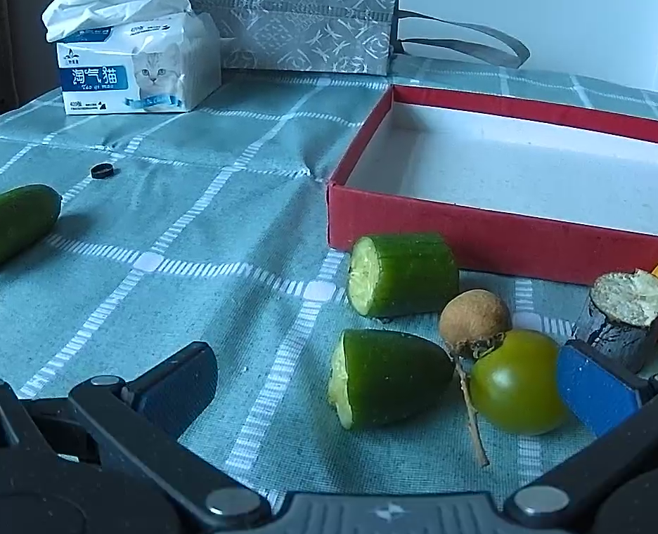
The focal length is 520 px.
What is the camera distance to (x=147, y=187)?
314 mm

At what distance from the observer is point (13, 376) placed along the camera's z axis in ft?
0.60

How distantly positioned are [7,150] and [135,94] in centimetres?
12.2

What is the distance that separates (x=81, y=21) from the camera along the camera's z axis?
0.39m

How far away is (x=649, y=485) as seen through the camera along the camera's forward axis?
5.7cm

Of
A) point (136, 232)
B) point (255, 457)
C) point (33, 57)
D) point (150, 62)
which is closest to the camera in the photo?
point (255, 457)

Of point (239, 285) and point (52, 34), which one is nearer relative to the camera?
point (239, 285)

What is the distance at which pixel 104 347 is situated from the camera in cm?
20.2

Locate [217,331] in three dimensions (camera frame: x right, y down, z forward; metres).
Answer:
(-0.045, 0.026, 0.209)

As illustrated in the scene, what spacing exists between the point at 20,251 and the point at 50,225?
0.98 inches

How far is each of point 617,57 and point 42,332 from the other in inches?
32.48

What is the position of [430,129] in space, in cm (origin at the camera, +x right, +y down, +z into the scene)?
(7.7, -10.5, 38.8)

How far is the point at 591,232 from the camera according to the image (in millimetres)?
210

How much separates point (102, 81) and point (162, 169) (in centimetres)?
15.3

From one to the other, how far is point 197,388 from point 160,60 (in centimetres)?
35.1

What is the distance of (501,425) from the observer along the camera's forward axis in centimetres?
16.1

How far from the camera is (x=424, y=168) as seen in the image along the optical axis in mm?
333

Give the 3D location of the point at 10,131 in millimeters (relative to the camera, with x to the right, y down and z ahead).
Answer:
(-292, -114, 402)

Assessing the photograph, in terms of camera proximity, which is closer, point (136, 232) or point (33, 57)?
point (136, 232)

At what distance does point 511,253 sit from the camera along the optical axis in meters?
0.23

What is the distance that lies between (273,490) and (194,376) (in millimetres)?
51

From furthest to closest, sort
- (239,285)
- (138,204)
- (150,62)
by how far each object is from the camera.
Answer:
(150,62), (138,204), (239,285)

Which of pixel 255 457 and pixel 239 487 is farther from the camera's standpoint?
pixel 255 457
